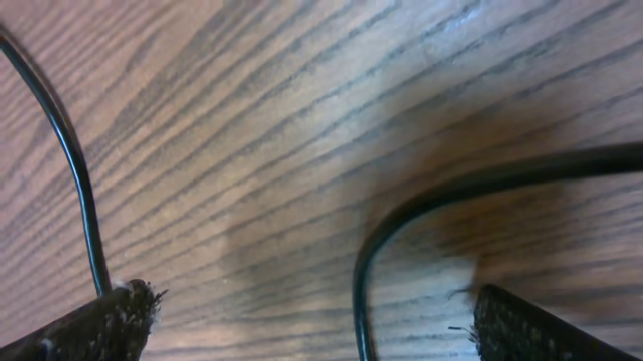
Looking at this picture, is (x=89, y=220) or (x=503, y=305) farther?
(x=89, y=220)

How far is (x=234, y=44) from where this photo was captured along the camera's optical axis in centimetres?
11.5

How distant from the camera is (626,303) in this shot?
3.55 inches

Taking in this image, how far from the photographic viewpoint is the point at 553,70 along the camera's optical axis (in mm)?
85

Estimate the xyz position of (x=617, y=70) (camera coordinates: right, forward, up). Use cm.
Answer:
(7.5, 8.1, 2.7)

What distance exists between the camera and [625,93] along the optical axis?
81mm

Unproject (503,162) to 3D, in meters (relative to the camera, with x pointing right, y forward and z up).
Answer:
(0.054, 0.094, 0.005)

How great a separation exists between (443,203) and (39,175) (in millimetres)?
197

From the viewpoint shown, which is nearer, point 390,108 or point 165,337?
point 390,108

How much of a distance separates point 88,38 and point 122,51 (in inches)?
0.77

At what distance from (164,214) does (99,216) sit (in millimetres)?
42

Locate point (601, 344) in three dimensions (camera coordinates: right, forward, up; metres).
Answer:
(0.054, 0.062, -0.032)

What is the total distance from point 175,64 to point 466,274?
129mm

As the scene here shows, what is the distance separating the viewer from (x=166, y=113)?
13.2 cm

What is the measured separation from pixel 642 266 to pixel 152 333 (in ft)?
0.640

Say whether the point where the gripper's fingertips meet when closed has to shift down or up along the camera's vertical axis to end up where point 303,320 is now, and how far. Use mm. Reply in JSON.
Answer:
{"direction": "down", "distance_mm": 21}

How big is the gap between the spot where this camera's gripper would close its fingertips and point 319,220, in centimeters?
3.0

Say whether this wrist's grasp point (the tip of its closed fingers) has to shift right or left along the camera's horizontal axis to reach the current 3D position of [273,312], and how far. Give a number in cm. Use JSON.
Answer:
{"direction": "left", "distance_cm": 1.8}

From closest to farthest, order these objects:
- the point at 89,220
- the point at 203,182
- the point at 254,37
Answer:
the point at 254,37, the point at 203,182, the point at 89,220

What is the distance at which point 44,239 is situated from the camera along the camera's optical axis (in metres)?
0.179

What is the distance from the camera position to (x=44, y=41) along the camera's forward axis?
148mm

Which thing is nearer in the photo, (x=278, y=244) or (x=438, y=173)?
(x=438, y=173)

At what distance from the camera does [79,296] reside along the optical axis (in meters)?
0.178

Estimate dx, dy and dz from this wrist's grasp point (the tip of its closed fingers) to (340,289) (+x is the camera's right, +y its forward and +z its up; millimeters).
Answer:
(8, 26, -6)

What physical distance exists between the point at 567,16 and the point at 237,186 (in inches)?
4.48

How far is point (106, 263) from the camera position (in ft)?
0.540

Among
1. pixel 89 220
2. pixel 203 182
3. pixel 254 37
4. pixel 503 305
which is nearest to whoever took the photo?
pixel 503 305
